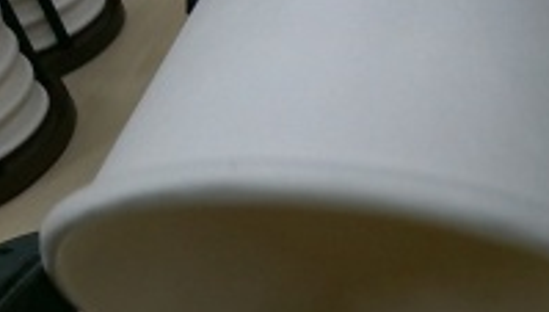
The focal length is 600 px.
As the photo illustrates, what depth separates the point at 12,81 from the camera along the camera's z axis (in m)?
0.270

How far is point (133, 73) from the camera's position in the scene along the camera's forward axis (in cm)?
33.1

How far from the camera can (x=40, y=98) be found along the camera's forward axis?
28.8 centimetres

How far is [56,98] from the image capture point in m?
0.298

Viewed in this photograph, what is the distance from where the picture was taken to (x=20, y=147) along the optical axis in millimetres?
275

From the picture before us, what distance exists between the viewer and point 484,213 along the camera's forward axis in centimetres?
4.9

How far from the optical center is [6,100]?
10.52 inches

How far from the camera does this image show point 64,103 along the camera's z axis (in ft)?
0.979

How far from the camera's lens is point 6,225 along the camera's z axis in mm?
260

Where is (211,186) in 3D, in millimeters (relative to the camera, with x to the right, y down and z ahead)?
(-6, 3, 53)
